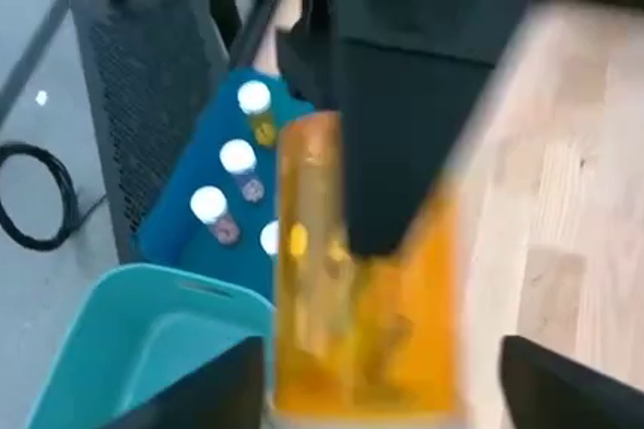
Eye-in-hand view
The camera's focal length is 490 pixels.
**How far must you still advance to be level with the light teal bin located at x=145, y=354?
A. 6.8 centimetres
B. 25.4 centimetres
C. 13.1 centimetres**
B. 25.4 centimetres

**Check: the light teal bin located at x=145, y=354 lies to the left of the end effector?
A. No
B. Yes**
B. Yes

